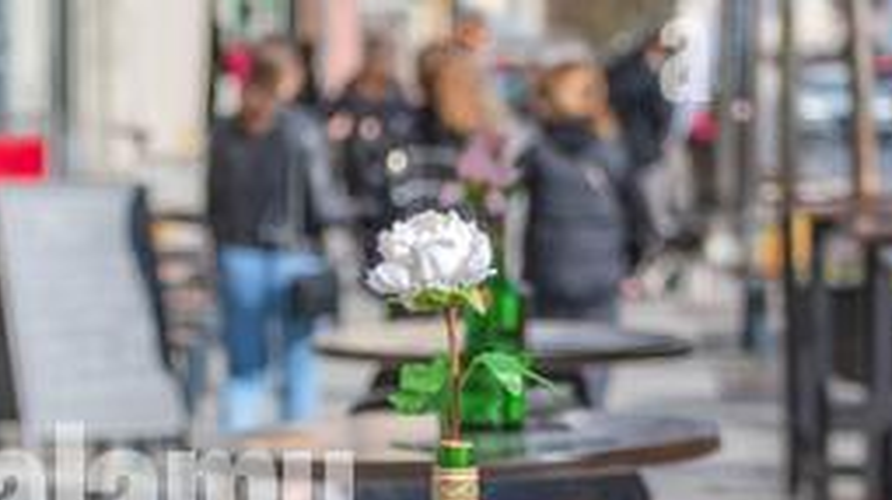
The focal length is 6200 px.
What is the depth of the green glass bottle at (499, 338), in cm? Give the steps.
Edge pixels: (498, 251), (497, 431)
Actual size ≈ 33.2 cm
Size in pixels = √((498 − 497)² + (431 − 251)²) = 180 px
Distance from the camera = focal length × actual size ÷ size in pixels = 6200 × 33.2 ÷ 180 = 1143.6 cm
